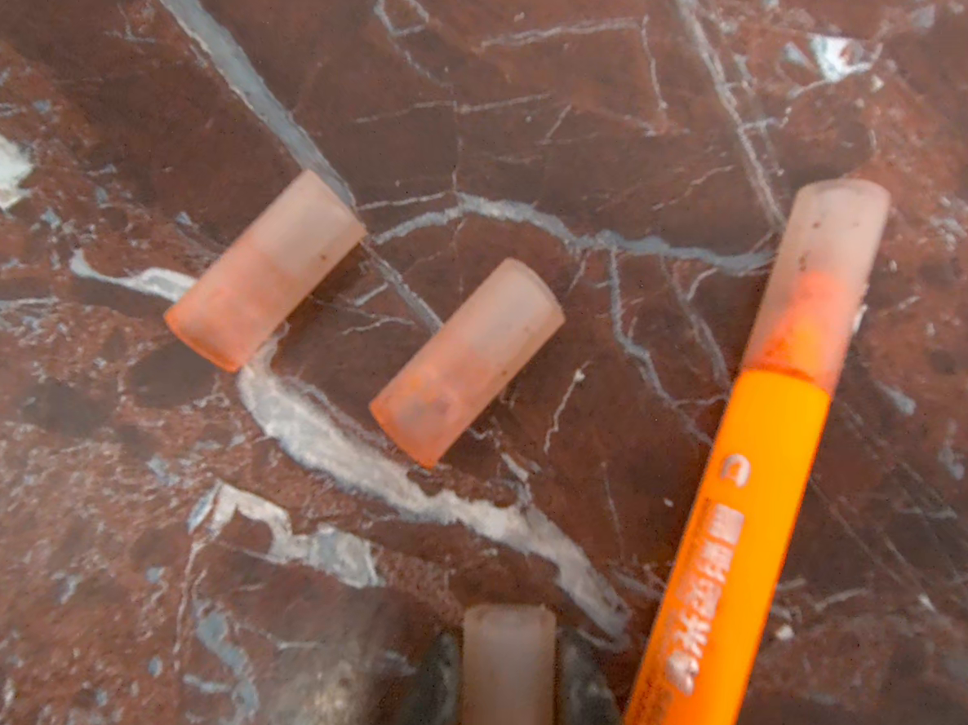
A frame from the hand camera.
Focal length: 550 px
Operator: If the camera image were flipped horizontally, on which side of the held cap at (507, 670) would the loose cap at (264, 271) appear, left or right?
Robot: Right.
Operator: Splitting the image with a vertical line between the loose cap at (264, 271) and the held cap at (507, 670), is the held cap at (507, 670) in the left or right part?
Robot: Right.
